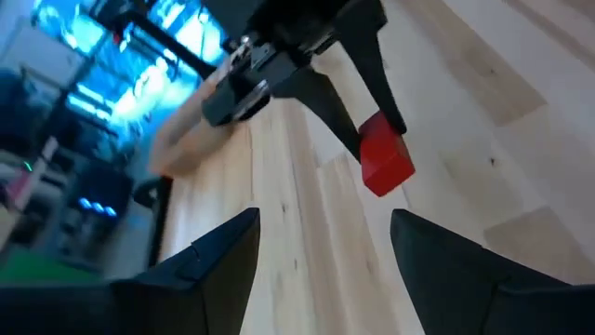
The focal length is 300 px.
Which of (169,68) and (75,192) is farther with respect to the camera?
(169,68)

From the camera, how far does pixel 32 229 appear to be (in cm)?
263.9

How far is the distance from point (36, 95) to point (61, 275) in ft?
6.086

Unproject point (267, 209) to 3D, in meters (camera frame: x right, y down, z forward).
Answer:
(-0.044, 0.052, 0.402)

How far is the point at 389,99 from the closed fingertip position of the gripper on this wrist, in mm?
106

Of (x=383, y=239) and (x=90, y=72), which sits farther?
(x=90, y=72)

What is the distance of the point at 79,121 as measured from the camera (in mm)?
3285

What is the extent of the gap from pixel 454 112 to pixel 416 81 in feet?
0.215

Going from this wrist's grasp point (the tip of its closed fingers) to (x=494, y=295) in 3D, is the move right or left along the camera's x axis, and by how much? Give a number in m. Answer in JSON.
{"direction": "right", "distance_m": 0.028}

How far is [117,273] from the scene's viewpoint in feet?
8.646

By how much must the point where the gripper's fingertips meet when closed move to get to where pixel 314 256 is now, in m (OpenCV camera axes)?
(0.005, 0.071, 0.208)

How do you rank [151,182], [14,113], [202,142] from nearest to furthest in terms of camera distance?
[202,142] → [151,182] → [14,113]

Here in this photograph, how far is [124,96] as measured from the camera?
3497 millimetres

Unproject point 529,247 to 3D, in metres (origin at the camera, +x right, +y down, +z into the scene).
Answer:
(0.156, 0.052, 0.203)

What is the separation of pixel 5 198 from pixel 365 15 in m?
3.608

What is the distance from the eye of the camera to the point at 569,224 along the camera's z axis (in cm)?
19.5

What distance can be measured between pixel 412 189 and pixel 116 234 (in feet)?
11.430

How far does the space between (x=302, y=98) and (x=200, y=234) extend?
0.364 metres

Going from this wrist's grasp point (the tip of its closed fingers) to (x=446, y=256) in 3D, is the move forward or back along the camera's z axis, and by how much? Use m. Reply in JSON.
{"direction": "back", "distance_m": 0.037}

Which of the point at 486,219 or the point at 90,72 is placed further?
the point at 90,72

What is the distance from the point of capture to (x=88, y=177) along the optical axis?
10.241ft

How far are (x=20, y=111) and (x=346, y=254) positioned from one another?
3950 millimetres

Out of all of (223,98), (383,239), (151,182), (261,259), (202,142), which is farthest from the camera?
(151,182)

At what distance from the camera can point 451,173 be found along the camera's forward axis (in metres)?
0.261

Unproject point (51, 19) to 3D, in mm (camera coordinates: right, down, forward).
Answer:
(-2538, -1543, 3043)

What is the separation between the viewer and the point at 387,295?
0.251 metres

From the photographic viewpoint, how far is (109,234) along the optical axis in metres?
3.017
